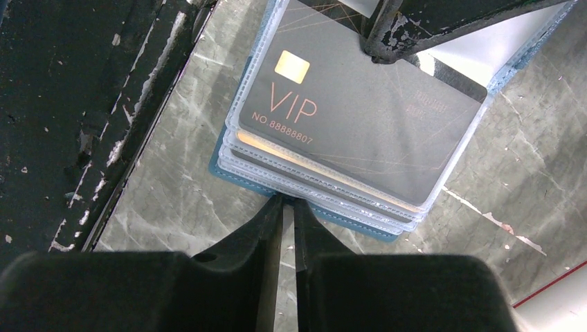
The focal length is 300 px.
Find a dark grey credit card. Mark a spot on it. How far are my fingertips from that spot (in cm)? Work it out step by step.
Where the fingertips would meet: pixel (287, 202), depth ≈ 14.9 cm
Dark grey credit card: pixel (374, 119), depth ≈ 11.7 cm
Ahead = object depth - fingertip depth = 11.7 - 14.9 = -3.2 cm
Right of the fingertips ≈ 3.5 cm
Down from the fingertips ≈ -3.6 cm
Distance = sqrt(ahead^2 + right^2 + down^2) = sqrt((-3.2)^2 + 3.5^2 + (-3.6)^2) = 6.0 cm
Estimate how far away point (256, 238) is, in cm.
8.8
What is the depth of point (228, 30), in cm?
12.7
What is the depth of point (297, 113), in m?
0.114
